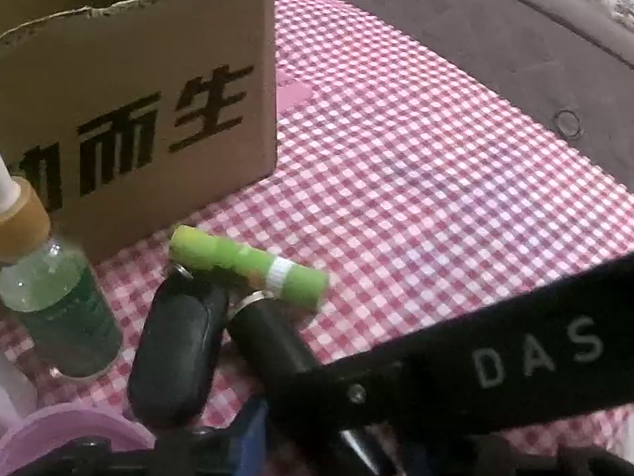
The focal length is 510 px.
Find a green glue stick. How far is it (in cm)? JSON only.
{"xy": [248, 264], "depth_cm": 18.5}
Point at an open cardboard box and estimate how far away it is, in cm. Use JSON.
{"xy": [73, 56], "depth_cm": 12.5}
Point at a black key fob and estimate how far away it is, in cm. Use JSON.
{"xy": [180, 352], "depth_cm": 16.3}
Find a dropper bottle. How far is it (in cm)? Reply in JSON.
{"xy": [49, 278], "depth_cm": 12.7}
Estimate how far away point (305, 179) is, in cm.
23.1
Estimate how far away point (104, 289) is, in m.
0.190
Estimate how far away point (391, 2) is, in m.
0.597
